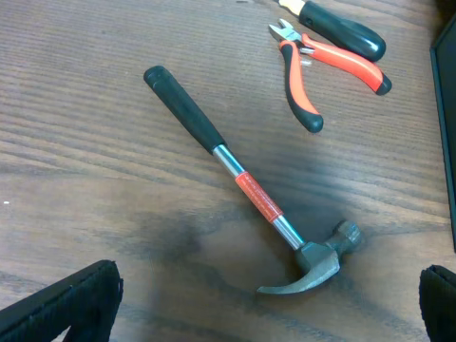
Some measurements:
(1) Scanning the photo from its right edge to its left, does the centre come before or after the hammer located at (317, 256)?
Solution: after
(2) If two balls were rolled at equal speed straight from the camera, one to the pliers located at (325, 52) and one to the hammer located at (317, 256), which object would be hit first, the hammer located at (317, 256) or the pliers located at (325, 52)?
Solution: the hammer
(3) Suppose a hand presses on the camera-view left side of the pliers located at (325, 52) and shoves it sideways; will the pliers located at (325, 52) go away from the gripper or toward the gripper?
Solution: away from the gripper
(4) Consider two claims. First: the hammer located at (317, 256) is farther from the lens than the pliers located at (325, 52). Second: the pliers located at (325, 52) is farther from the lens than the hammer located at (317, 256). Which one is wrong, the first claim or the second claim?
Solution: the first claim
